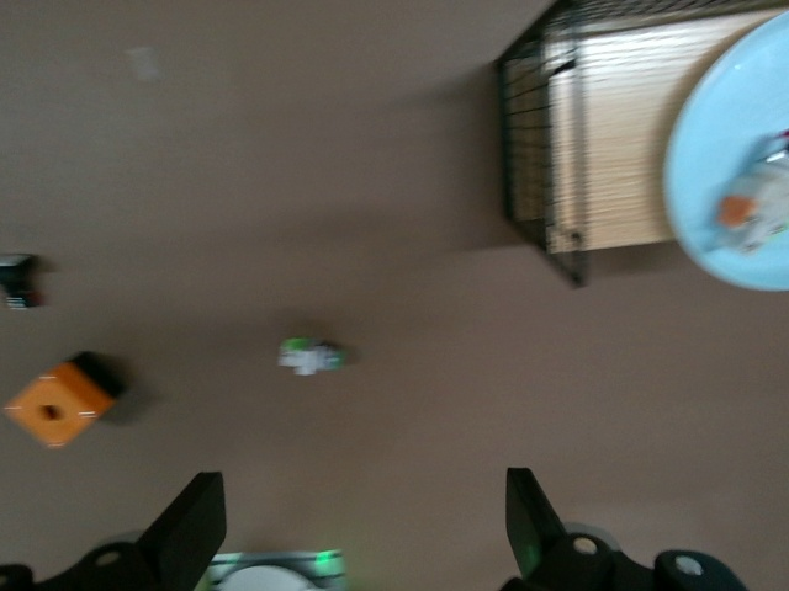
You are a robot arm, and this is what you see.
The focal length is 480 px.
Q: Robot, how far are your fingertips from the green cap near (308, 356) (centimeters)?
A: 38.6 cm
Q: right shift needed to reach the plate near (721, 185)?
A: yep
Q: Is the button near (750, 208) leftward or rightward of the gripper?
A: right
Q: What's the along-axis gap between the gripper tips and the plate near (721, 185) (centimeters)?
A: 18.3 cm
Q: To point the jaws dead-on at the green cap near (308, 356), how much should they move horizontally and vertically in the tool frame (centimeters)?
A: left 9.1 cm / down 3.3 cm
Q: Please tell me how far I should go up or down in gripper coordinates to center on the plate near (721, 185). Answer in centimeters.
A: up 12.9 cm
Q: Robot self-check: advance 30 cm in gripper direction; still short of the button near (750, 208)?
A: nope
